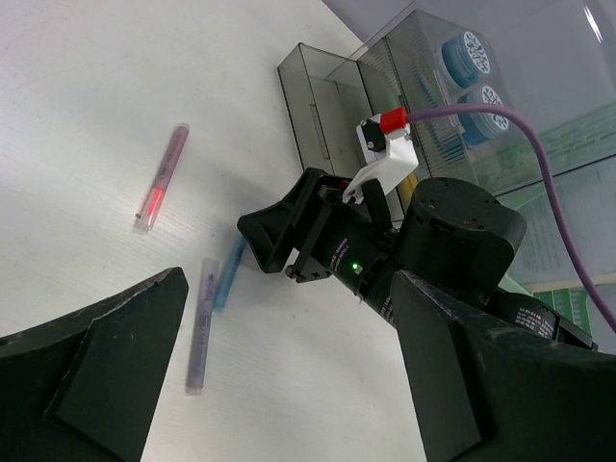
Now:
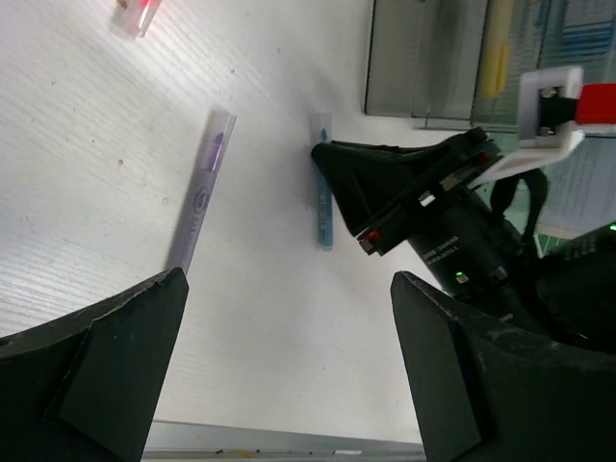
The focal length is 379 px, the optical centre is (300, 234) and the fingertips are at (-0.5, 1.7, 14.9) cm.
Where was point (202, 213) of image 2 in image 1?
[207, 329]
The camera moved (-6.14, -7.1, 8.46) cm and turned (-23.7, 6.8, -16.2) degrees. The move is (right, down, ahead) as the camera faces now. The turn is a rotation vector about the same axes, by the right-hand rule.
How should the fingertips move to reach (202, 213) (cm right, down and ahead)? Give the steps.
Match in image 1: (207, 329)
Lens distortion: small
Corrected for the turn = (207, 329) rotated by (23.7, -6.8, 16.2) degrees = (157, 135)
Disparity in y = 135 - 213 = -78 px
Pixels from centre = 135 - 234 = -99 px
Depth = (focal length * move down - pixels from centre * move ahead) / disparity = (379 * (-7.1) - (-99) * 8.46) / (-78) = (-2690.9 - (-837.54)) / (-78) = -1853.36 / (-78) = 23.8 cm
Right of the camera = (x - centre x) * depth / focal length = (202 - 300) * 23.8 / 379 = -6.2 cm
Down from the camera = (y - centre y) * depth / focal length = (213 - 234) * 23.8 / 379 = -1.3 cm
From the fingertips = (right, down, depth) - fingertips = (-6.2, -1.3, 23.8) - (-0.5, 1.7, 14.9) = (-5.7, -3.0, 8.9) cm
Would the fingertips close on that exact spot? no
